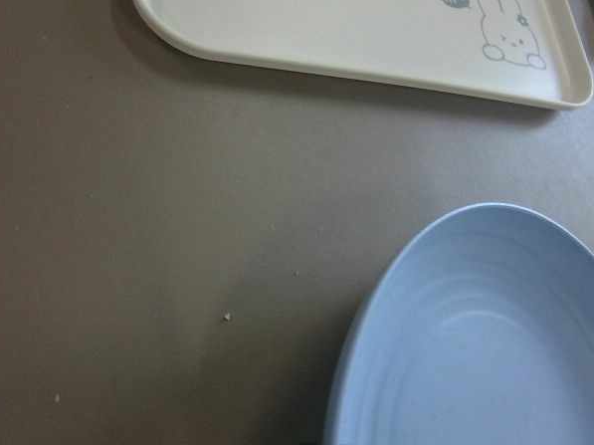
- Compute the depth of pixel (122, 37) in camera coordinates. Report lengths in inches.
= 7.9
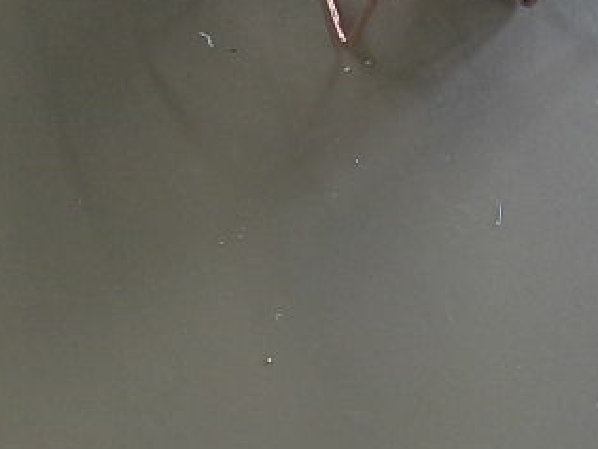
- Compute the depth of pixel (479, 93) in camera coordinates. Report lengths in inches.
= 15.9
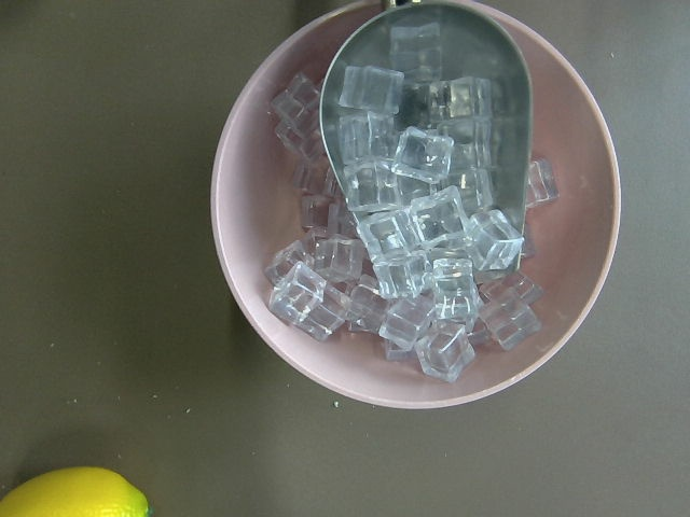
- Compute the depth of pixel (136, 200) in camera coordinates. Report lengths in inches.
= 12.9
